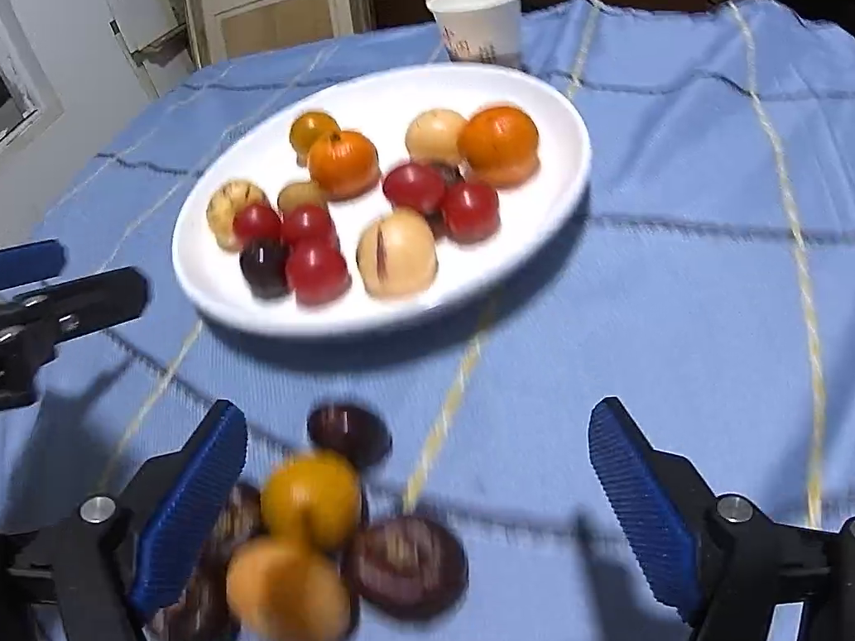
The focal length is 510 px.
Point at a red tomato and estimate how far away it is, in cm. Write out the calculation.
Location: (468, 208)
Opposite edges: (468, 182), (471, 242)
Apparent size = sqrt((471 - 468)^2 + (242 - 182)^2) = 60 px
True size: about 3.1 cm
Depth = focal length * true size / apparent size = 510 * 3.1 / 60 = 26.4 cm
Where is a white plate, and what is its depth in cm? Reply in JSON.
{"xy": [381, 103], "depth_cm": 38.3}
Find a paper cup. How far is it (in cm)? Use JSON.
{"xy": [478, 17], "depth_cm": 33.6}
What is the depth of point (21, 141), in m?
1.040
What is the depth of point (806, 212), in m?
0.229
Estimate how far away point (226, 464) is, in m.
0.100
